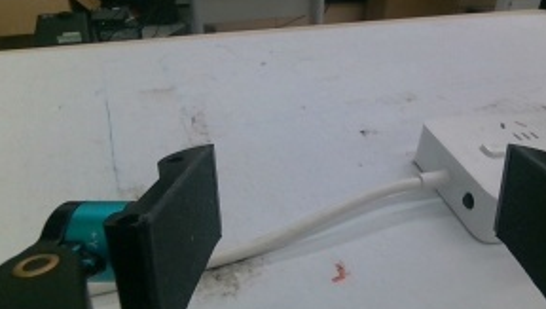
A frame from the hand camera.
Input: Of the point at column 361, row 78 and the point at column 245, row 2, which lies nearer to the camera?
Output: The point at column 361, row 78
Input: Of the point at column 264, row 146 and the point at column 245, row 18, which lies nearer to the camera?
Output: The point at column 264, row 146
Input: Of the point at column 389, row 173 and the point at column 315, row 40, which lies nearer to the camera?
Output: The point at column 389, row 173
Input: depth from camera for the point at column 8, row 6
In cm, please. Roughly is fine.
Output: 206 cm
